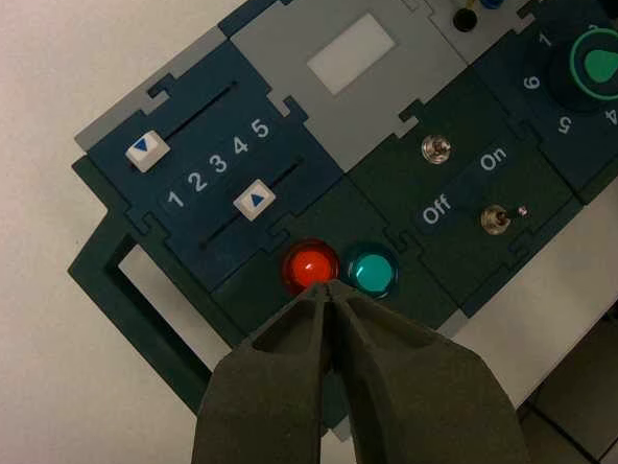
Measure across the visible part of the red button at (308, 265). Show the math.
Real size: about 2.9 cm
Opposite edges: (284, 275), (334, 255)
Size in the image = sqrt((334 - 284)^2 + (275 - 255)^2) = 54 px
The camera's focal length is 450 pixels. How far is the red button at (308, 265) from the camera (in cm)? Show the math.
Depth = focal length * real size / size in the image = 450 * 2.9 / 54 = 24.2 cm
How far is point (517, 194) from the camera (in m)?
0.26
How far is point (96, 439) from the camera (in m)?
0.31
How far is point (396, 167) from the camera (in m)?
0.26
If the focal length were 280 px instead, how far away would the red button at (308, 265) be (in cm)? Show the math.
Depth = focal length * real size / size in the image = 280 * 2.9 / 54 = 15.0 cm
